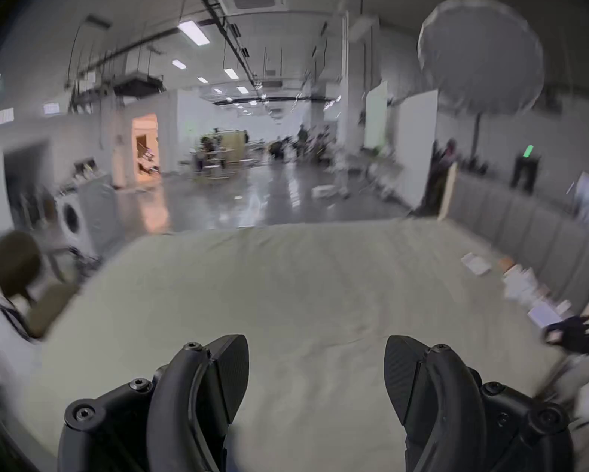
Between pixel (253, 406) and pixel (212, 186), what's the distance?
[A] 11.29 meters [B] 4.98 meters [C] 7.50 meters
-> B
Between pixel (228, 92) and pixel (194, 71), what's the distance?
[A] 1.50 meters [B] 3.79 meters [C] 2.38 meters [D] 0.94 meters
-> A
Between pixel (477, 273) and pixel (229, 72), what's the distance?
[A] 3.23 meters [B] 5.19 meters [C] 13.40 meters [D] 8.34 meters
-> D
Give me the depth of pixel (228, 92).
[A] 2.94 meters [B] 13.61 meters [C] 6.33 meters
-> C
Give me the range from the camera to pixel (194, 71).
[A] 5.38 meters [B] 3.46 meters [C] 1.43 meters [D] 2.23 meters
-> A
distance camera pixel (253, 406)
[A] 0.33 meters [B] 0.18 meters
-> A
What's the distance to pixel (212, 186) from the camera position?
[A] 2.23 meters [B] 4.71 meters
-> B
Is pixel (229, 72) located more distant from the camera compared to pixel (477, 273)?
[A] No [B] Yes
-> B
